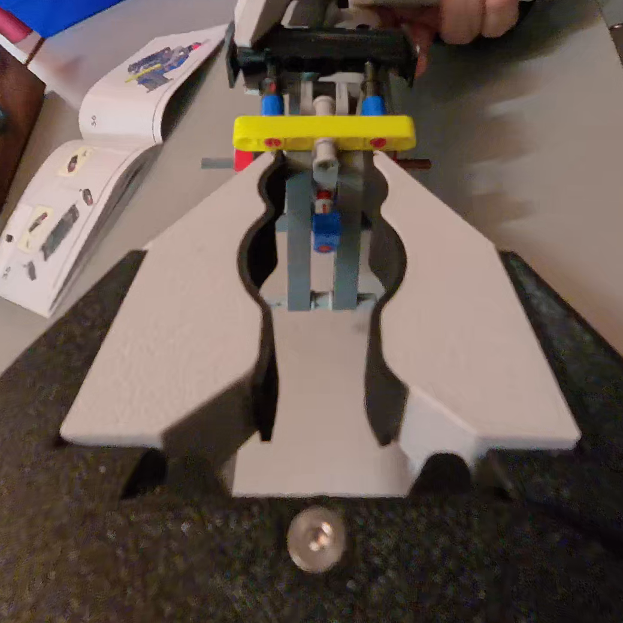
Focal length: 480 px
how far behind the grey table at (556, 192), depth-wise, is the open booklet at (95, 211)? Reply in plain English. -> How much farther the open booklet at (95, 211) is than the grey table at (556, 192) from the camera: 5.1 in.
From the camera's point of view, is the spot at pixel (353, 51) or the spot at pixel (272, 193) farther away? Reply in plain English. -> Between the spot at pixel (272, 193) and the spot at pixel (353, 51), the object deeper in the scene is the spot at pixel (353, 51).
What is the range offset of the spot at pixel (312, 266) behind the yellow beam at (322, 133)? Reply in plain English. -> In this image, the spot at pixel (312, 266) is behind the yellow beam at (322, 133) by roughly 3.1 in.
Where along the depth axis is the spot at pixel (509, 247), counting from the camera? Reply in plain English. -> The depth of the spot at pixel (509, 247) is 7.3 in.
